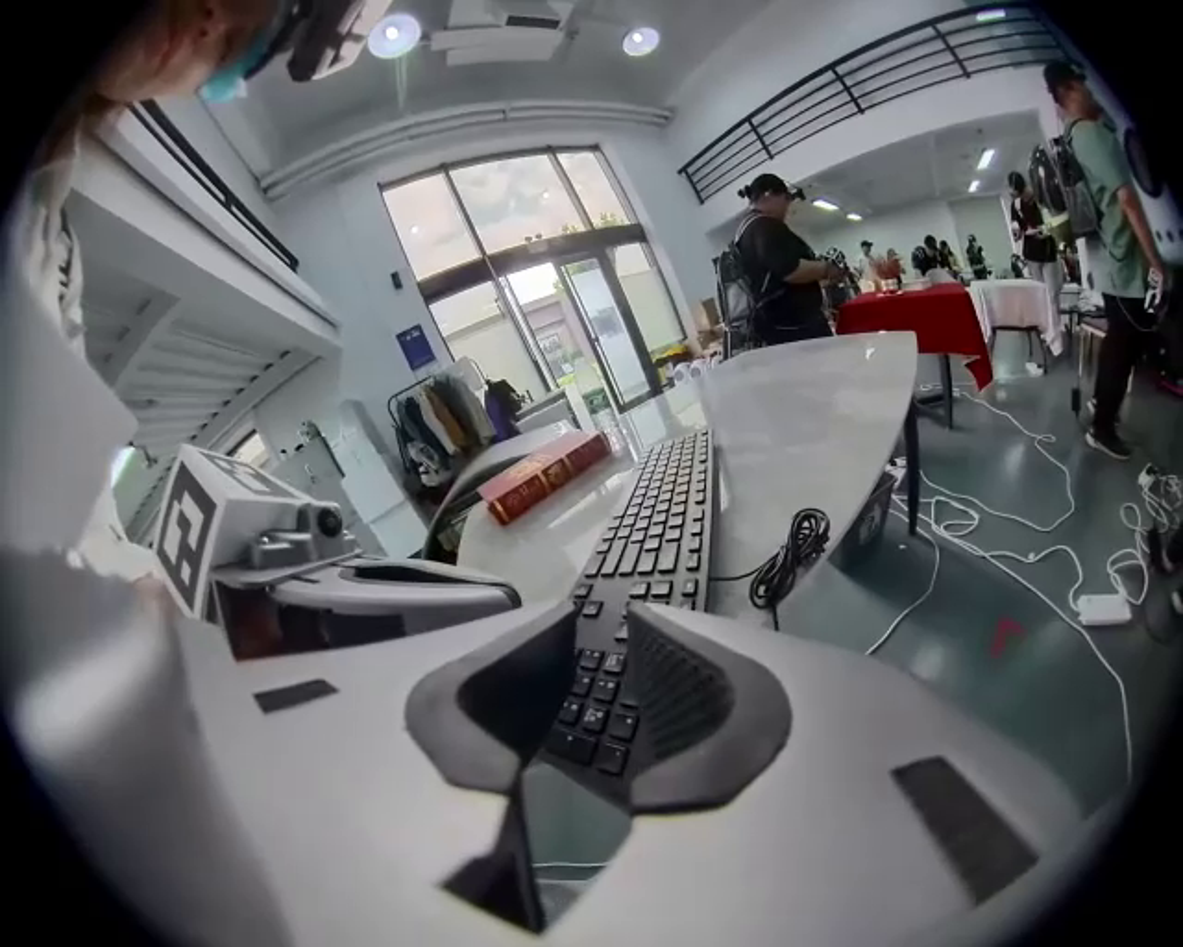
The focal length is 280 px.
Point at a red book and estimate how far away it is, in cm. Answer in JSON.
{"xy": [568, 455], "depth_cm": 54.9}
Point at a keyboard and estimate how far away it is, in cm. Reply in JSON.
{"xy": [651, 553], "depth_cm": 24.0}
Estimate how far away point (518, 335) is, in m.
3.449
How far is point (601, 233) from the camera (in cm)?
358.7
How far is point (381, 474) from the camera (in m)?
2.445
